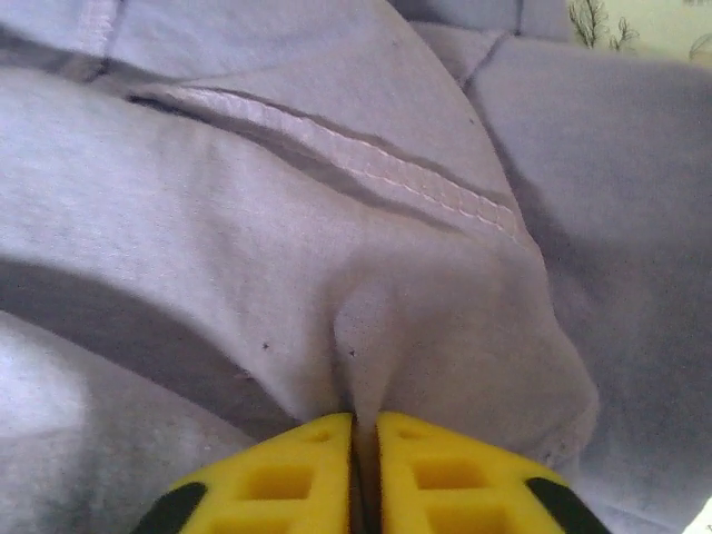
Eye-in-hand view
* **the surface at <656, 194> camera range (centimetres):** 10.9
* **the surface at <216, 367> z-depth (centimetres):** 8.9
* **the surface at <403, 184> vs the surface at <245, 456> farther:** surface at <403, 184>
* **lens-to-surface at <416, 145> distance (centimetres):** 9.6
* **depth of the surface at <296, 361> (centimetres):** 8.9
